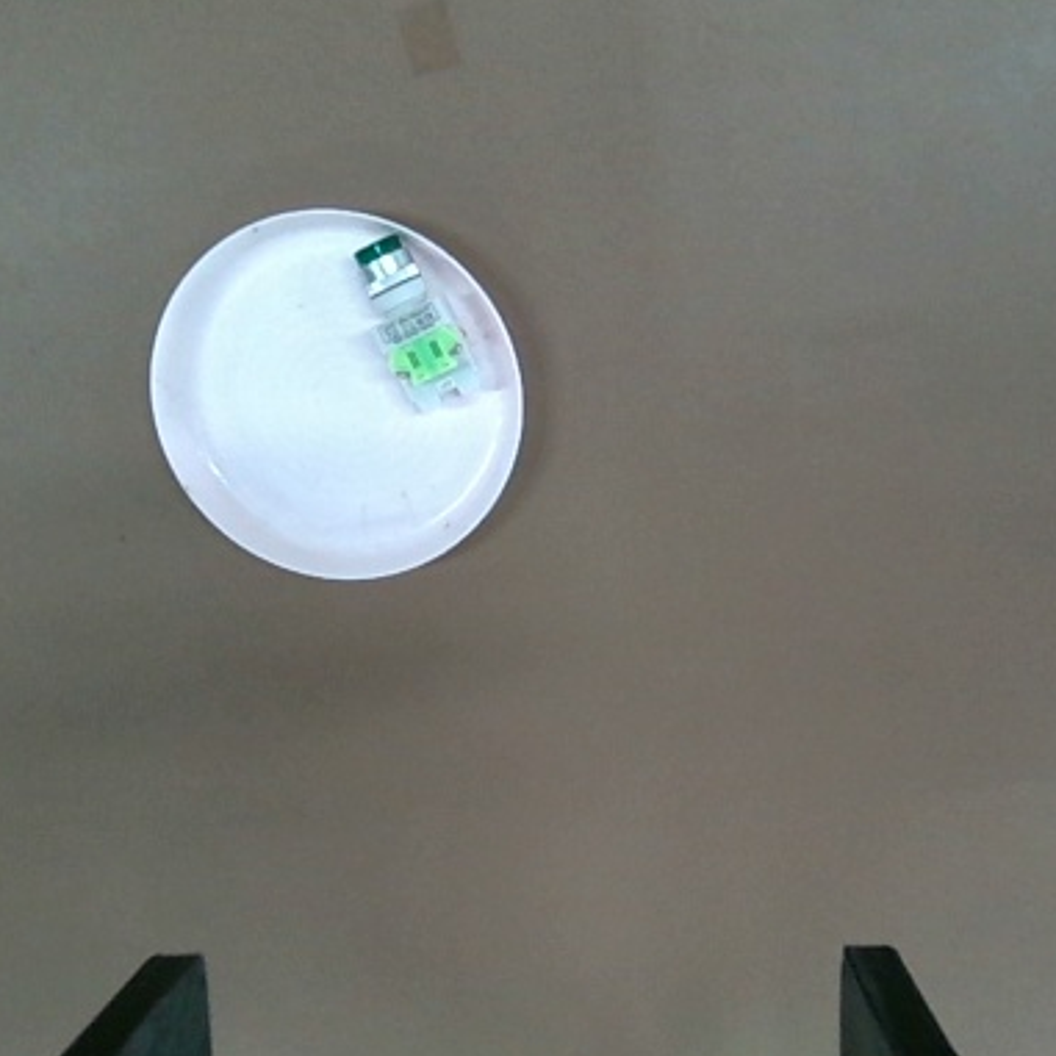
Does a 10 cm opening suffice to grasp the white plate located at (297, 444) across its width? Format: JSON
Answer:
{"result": false}
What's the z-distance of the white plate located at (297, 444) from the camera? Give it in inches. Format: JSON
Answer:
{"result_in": 21.9}
